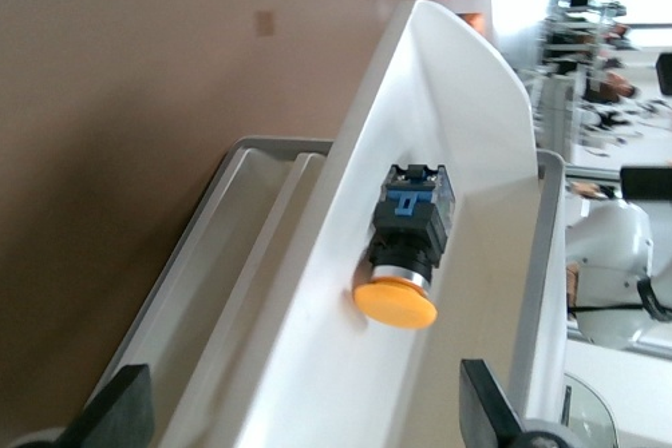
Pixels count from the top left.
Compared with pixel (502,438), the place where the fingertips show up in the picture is higher.
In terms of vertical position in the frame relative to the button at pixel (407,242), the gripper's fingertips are further down.
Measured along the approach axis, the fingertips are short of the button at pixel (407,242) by 10 cm.
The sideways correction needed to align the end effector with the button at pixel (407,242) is 4 cm right.
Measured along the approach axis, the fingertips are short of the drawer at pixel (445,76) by 17 cm.
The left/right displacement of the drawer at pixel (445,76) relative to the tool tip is 7 cm right.
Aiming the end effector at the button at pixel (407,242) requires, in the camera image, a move up.
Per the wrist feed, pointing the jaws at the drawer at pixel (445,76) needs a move up.
